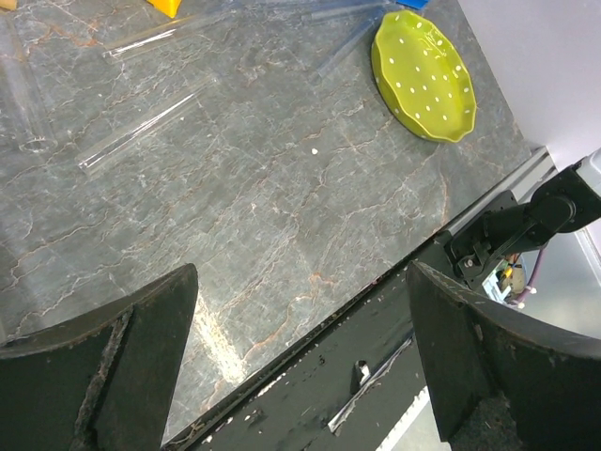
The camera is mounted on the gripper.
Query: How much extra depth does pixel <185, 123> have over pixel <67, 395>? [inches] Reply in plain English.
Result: Roughly 9.8 in farther from the camera.
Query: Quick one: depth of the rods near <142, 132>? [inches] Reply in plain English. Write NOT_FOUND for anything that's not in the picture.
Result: I'd say 11.6 in.
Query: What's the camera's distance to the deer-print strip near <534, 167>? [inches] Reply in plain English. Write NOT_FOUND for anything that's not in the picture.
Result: NOT_FOUND
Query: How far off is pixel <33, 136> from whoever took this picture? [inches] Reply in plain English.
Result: That's 10.0 in.
